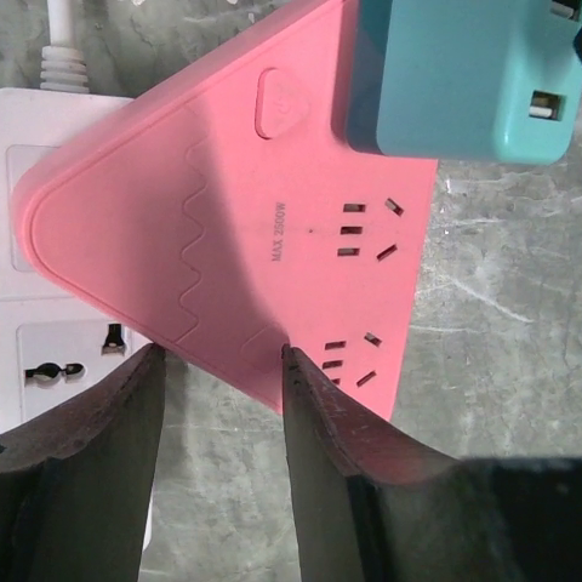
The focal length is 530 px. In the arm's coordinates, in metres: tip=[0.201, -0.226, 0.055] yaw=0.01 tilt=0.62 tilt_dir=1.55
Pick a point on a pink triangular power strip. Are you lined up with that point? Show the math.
Pink triangular power strip: at (241, 232)
Where the gripper would land if lowered straight down: (223, 355)
Offset right in the image ≈ 0.004 m
Offset up in the image ≈ 0.036 m
Image right, in the arm's axes = (cos(yaw), sin(yaw)) = (cos(0.01), sin(0.01)) = (1.000, 0.010)
Image up, in the arm's axes = (-sin(yaw), cos(yaw)) = (-0.010, 1.000)
Move = offset right × image right + offset up × image up = 0.004 × (1.000, 0.010) + 0.036 × (-0.010, 1.000) = (0.004, 0.036) m
Goal = tip + move = (0.201, -0.226) + (0.004, 0.036) = (0.205, -0.190) m
Length of the move = √(0.004² + 0.036²) = 0.036 m
Lined up (within 0.02 m)? 0.036 ≥ 0.02, so no
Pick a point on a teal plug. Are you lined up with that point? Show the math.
Teal plug: at (460, 79)
Where the gripper would land if lowered straight down: (223, 355)
Offset right in the image ≈ 0.047 m
Offset up in the image ≈ 0.071 m
Image right, in the arm's axes = (cos(yaw), sin(yaw)) = (cos(0.01), sin(0.01)) = (1.000, 0.010)
Image up, in the arm's axes = (-sin(yaw), cos(yaw)) = (-0.010, 1.000)
Move = offset right × image right + offset up × image up = 0.047 × (1.000, 0.010) + 0.071 × (-0.010, 1.000) = (0.046, 0.071) m
Goal = tip + move = (0.201, -0.226) + (0.046, 0.071) = (0.247, -0.155) m
Length of the move = √(0.046² + 0.071²) = 0.085 m
Lined up (within 0.02 m)? 0.085 ≥ 0.02, so no
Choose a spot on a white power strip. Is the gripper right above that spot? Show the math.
White power strip: at (47, 304)
Where the gripper would land if lowered straight down: (223, 355)
Offset right in the image ≈ -0.051 m
Offset up in the image ≈ 0.013 m
Image right, in the arm's axes = (cos(yaw), sin(yaw)) = (cos(0.01), sin(0.01)) = (1.000, 0.010)
Image up, in the arm's axes = (-sin(yaw), cos(yaw)) = (-0.010, 1.000)
Move = offset right × image right + offset up × image up = -0.051 × (1.000, 0.010) + 0.013 × (-0.010, 1.000) = (-0.051, 0.012) m
Goal = tip + move = (0.201, -0.226) + (-0.051, 0.012) = (0.150, -0.214) m
Length of the move = √((-0.051)² + 0.012²) = 0.052 m
Lined up (within 0.02 m)? 0.052 ≥ 0.02, so no
